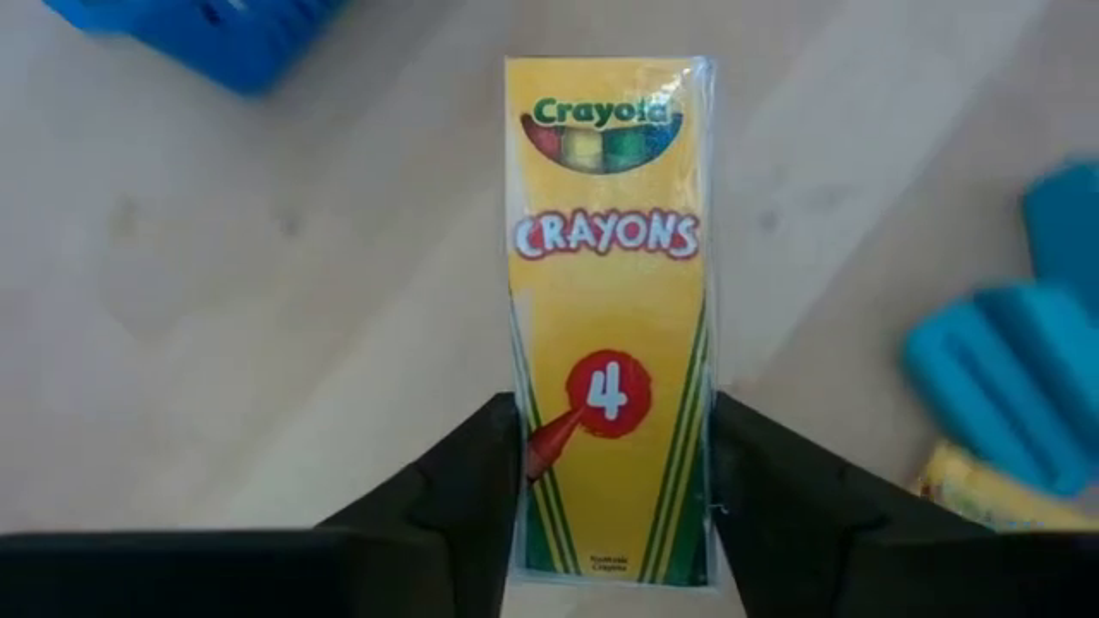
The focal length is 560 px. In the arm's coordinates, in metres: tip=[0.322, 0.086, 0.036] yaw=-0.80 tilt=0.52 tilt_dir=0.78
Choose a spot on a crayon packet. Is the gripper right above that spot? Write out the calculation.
Crayon packet: pixel (612, 309)
Going straight down, the gripper lands at: (605, 410)
Gap right in the picture ~ 0.001 m
Gap up in the picture ~ 0.018 m
Picture right, in the arm's axes = (cos(yaw), sin(yaw)) = (cos(-0.80), sin(-0.80)) = (0.697, -0.717)
Picture up, in the arm's axes = (-sin(yaw), cos(yaw)) = (0.717, 0.697)
Move = gap right * picture right + gap up * picture up = 0.001 * (0.697, -0.717) + 0.018 * (0.717, 0.697) = (0.014, 0.012) m
Target = tip + move = (0.322, 0.086) + (0.014, 0.012) = (0.336, 0.098) m
Distance to move = sqrt(0.014**2 + 0.012**2) = 0.018 m
Lined up (within 0.02 m)? 0.018 < 0.02, so yes
